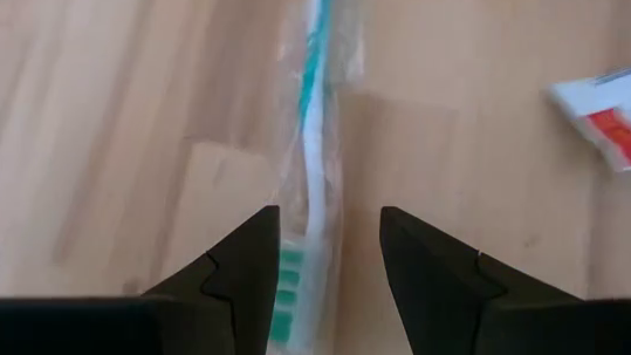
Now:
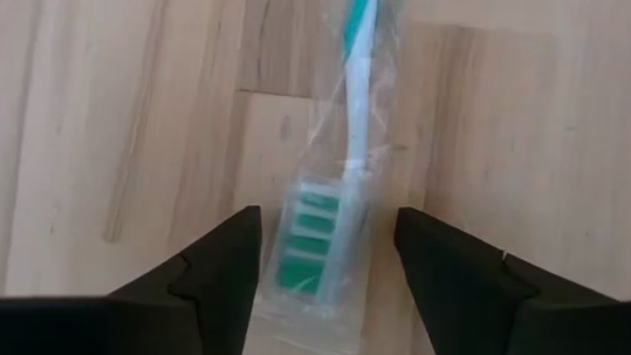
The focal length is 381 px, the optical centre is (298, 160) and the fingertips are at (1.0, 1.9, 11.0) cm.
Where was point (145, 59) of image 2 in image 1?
[108, 108]
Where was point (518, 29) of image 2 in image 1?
[422, 104]
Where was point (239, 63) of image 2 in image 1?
[187, 116]
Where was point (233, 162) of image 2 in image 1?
[174, 199]
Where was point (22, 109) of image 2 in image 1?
out of view
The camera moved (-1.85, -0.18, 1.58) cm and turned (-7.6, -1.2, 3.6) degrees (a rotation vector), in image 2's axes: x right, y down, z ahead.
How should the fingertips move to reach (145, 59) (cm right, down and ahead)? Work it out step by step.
Same point in image 1: (108, 108)
Lens distortion: small
Corrected for the turn = (108, 108) rotated by (7.6, 1.2, -3.6) degrees = (109, 68)
Parallax in x = 109 - 145 = -36 px
Pixels from centre = 109 - 298 = -189 px
Depth = (focal length × move right - pixels from centre × move ahead) / parallax = (381 × (-1.85) - (-189) × 1.58) / (-36) = (-704.85 - (-298.62)) / (-36) = -406.23 / (-36) = 11.3 cm
Right of the camera = (x - centre x) × depth / focal length = (145 - 298) × 11.3 / 381 = -4.5 cm
Down from the camera = (y - centre y) × depth / focal length = (59 - 160) × 11.3 / 381 = -3.0 cm
From the fingertips = (right, down, depth) - fingertips = (-4.5, -3.0, 11.3) - (1.0, 1.9, 11.0) = (-5.5, -4.9, 0.3) cm
If I closed now, would that point be between the fingertips? no
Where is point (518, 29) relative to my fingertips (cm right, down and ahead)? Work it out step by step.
Same point in image 1: (422, 104)
Lens distortion: small
Corrected for the turn = (422, 104) rotated by (7.6, 1.2, -3.6) degrees = (429, 42)
Parallax in x = 429 - 518 = -89 px
Pixels from centre = 429 - 298 = 131 px
Depth = (focal length × move right - pixels from centre × move ahead) / parallax = (381 × (-1.85) - 131 × 1.58) / (-89) = (-704.85 - 206.98) / (-89) = -911.83 / (-89) = 10.2 cm
Right of the camera = (x - centre x) × depth / focal length = (518 - 298) × 10.2 / 381 = 5.9 cm
Down from the camera = (y - centre y) × depth / focal length = (29 - 160) × 10.2 / 381 = -3.5 cm
From the fingertips = (right, down, depth) - fingertips = (5.9, -3.5, 10.2) - (1.0, 1.9, 11.0) = (4.9, -5.4, -0.8) cm
If I closed now, would that point be between the fingertips? no
